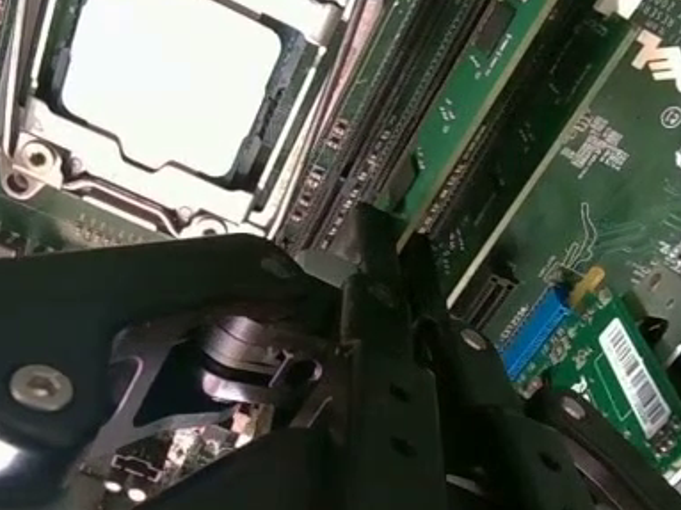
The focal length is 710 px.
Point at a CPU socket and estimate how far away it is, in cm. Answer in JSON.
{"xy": [196, 23], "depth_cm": 15.5}
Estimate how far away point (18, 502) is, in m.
0.07
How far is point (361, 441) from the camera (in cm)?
8.2
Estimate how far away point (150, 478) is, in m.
0.23
